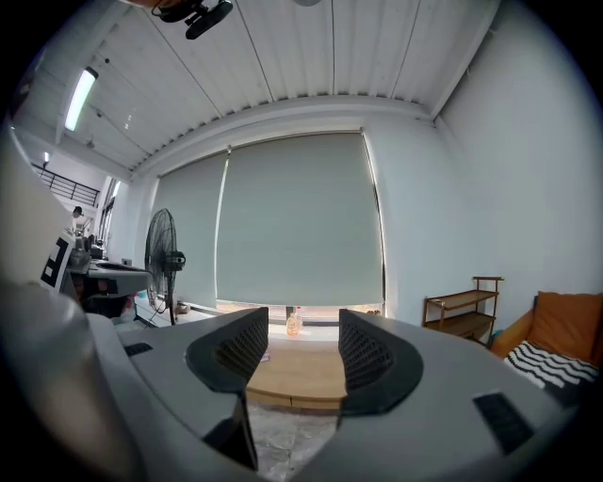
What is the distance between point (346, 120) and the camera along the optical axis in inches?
53.03

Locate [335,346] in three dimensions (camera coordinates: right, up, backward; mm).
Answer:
(225, -751, -844)

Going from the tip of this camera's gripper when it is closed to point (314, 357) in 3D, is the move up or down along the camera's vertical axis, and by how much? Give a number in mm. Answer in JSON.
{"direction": "down", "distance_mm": 683}

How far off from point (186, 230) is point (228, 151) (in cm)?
122.8

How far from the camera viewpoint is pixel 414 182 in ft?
3.616

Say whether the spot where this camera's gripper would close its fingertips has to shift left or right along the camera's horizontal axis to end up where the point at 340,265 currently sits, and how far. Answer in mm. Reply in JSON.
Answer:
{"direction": "right", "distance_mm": 353}

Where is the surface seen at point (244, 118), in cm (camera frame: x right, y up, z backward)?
(-73.2, 151.0, -136.3)

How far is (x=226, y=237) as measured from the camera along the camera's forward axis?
4.840 ft

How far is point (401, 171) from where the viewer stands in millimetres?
1130

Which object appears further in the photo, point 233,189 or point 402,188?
point 233,189

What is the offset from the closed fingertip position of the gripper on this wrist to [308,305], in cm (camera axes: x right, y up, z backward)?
(5.4, -57.2, -117.2)

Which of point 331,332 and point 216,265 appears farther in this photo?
point 216,265

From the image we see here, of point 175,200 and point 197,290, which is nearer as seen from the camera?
point 197,290

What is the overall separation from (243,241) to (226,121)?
160.6 cm

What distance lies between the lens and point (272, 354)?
2.511 ft

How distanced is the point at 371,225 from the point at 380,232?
106 millimetres

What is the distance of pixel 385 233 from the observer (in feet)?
4.052

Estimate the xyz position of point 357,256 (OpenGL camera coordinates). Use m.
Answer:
(0.508, -0.158, -1.286)

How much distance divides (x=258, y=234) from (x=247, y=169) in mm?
847

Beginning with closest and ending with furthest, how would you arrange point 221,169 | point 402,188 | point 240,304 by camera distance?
point 402,188
point 240,304
point 221,169

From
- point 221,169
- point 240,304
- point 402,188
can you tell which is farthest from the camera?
point 221,169

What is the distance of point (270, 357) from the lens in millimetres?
734

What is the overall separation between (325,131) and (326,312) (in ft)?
6.836

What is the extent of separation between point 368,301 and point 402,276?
40.2cm

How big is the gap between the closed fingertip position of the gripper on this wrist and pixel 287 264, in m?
1.269

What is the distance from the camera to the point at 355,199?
1.361m

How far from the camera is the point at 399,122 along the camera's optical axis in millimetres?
1207
